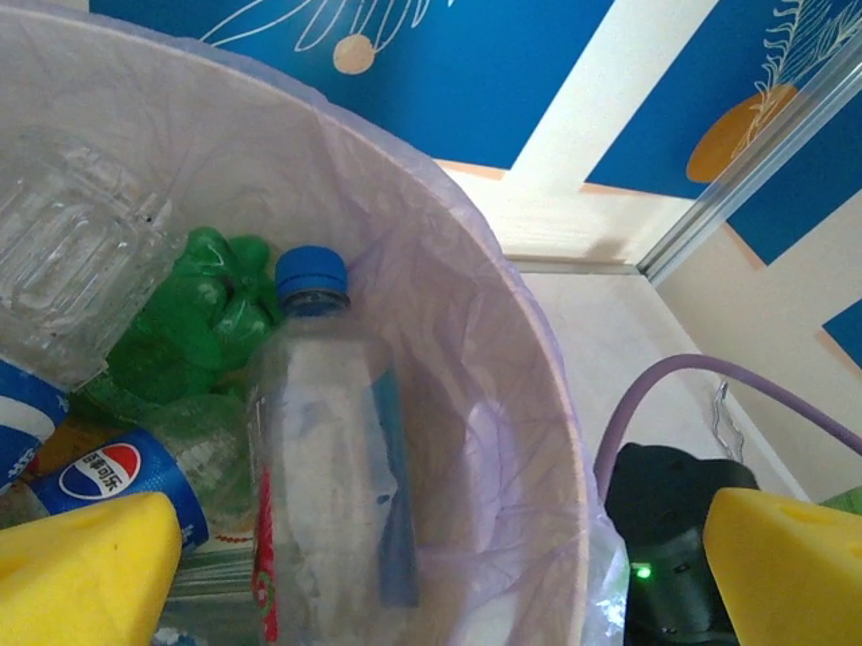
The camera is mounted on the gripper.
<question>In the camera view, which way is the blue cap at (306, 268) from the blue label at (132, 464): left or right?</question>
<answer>right</answer>
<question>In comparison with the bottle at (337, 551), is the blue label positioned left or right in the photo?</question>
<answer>left</answer>
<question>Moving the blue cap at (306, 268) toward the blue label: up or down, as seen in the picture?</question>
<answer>down</answer>
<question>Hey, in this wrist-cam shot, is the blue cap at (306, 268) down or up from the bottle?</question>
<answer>up</answer>
